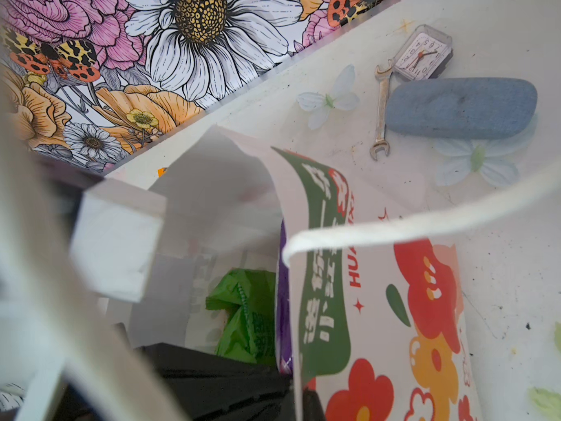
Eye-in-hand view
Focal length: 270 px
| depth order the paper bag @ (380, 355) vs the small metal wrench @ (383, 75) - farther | The small metal wrench |
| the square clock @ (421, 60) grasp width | 63 mm |
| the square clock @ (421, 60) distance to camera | 364 mm |
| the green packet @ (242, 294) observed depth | 217 mm |
